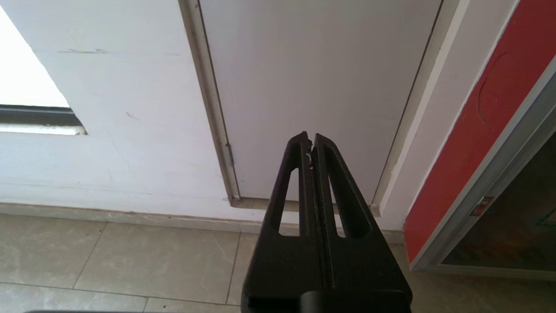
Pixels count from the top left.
Where along the depth axis is point column 184, row 200, counting from the camera?
About 121.8cm.
Work out how far point column 50, row 126 is from the camera's viewpoint.
About 102.2cm.
Does point column 153, row 142 or point column 50, row 229 sit farther from the camera?
Point column 50, row 229.
Less than 62cm from the camera: is that where point column 444, row 166 is? True or false?
False.
Guess how far point column 320, row 118 is from the lens.
About 88.7cm.
Give the depth of point column 97, row 114 relative to the camera.
About 92.7cm.
